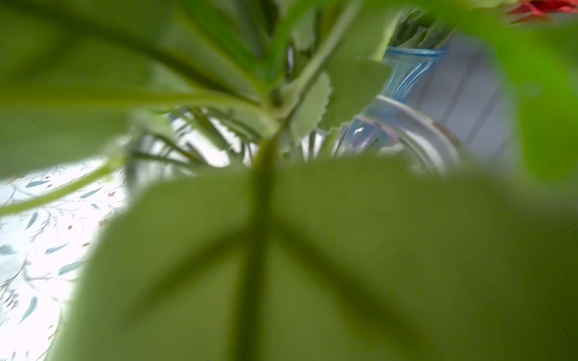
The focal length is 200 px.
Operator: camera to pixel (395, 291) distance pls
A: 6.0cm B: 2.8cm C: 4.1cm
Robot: A
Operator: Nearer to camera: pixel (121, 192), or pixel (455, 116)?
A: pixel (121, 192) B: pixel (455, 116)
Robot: A
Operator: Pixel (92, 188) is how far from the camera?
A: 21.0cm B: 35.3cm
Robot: B
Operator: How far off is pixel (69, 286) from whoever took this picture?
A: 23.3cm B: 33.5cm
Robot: A
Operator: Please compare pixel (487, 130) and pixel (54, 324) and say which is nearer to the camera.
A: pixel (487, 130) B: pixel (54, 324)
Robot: B
